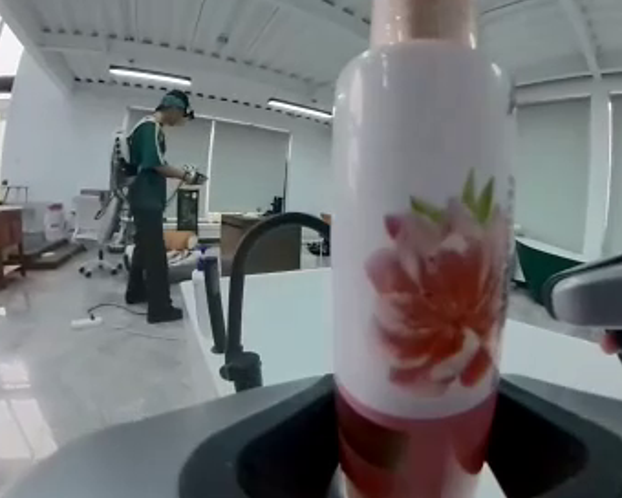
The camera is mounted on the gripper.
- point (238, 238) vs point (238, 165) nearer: Point (238, 238).
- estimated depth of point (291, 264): 2.37 m.
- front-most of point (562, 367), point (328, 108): Point (562, 367).
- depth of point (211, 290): 0.57 m.
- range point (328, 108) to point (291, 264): 3.71 m.
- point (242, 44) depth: 3.41 m.
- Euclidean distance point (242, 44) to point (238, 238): 2.94 m.
